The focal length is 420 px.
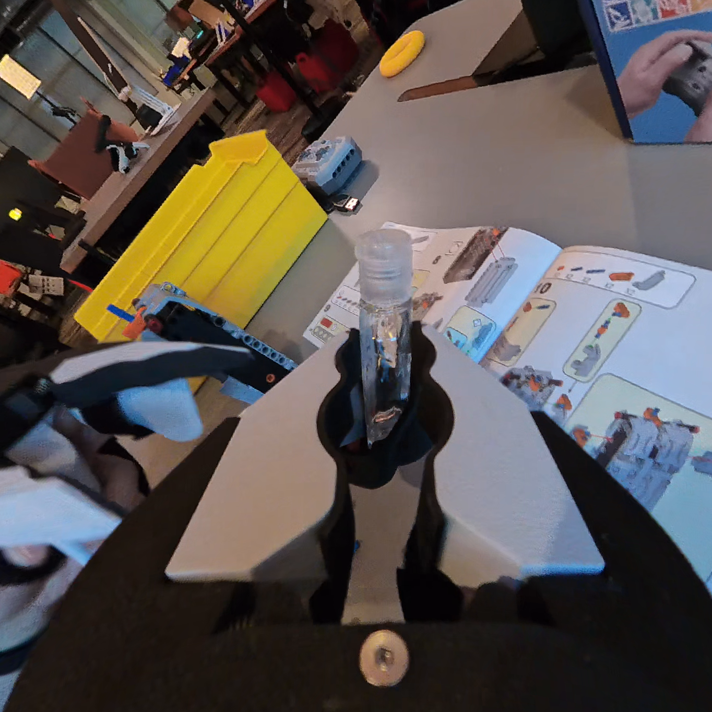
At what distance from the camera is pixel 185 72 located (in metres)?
5.135

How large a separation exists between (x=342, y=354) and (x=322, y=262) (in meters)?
0.316

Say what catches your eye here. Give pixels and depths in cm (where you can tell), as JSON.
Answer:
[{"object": "yellow bin", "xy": [215, 233], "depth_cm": 40.4}, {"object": "open instruction booklet", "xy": [660, 352], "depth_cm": 16.2}, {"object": "yellow ring", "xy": [402, 52]}, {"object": "small clear bottle", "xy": [383, 293]}]

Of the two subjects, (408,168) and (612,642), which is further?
(408,168)

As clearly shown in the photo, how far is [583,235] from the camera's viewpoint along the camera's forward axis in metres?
0.224

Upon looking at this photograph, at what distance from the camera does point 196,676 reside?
50 millimetres

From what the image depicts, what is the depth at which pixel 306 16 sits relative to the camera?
3415mm

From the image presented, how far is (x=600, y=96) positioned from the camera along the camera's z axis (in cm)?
27.3

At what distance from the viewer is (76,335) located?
5315mm

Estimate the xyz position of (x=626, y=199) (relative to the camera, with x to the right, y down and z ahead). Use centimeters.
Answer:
(14.7, -8.5, 21.6)

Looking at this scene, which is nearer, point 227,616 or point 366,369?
point 227,616

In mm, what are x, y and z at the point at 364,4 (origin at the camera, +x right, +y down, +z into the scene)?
(75, -2227, 2716)

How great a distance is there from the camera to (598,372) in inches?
6.84

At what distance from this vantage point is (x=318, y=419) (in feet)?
0.308

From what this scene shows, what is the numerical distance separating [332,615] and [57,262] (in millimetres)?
2085

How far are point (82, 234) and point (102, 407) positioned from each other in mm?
1590

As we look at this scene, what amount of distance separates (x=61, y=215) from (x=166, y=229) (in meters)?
2.630
